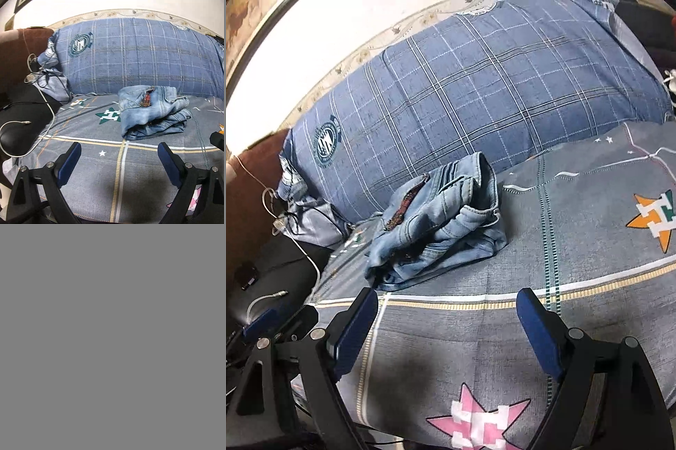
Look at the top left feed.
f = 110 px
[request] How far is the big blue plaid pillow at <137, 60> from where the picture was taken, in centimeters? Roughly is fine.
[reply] 47 centimeters, roughly.
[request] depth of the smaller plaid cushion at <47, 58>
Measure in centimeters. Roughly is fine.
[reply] 44 centimeters, roughly.
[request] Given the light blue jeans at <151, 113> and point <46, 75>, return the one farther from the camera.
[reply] Point <46, 75> is the farther one.
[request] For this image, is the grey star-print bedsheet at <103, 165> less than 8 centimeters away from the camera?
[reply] No
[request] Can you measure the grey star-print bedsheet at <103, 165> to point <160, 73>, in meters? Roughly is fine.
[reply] approx 0.48 meters
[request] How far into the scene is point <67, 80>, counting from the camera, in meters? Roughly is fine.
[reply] I'd say 0.54 meters.
